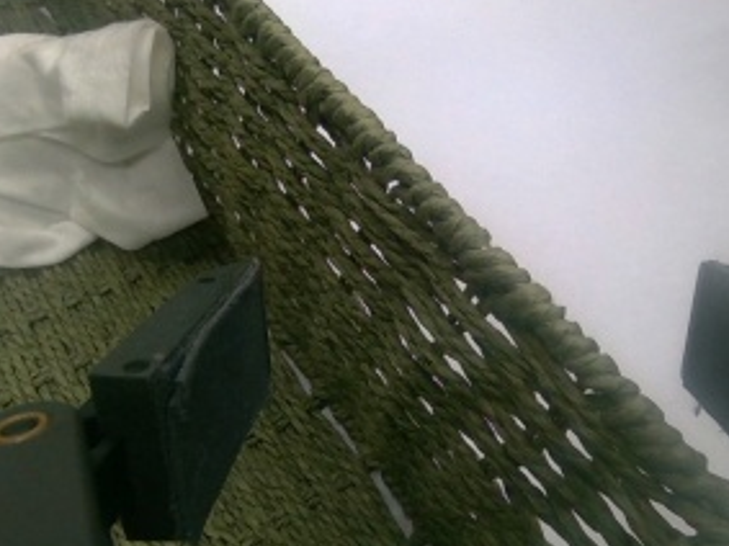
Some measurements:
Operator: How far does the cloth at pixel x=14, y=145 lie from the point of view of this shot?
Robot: 7.8in
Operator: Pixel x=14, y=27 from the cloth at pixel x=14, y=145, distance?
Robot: 5.2in
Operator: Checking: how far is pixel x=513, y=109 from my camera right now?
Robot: 12.8in
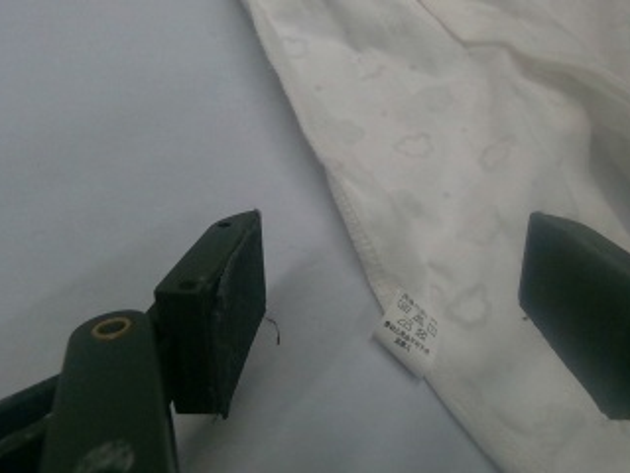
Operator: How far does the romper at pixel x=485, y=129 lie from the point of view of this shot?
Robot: 7.1in
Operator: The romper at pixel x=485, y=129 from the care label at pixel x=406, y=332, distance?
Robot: 4.0in
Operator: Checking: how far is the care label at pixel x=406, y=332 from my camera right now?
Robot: 5.1in
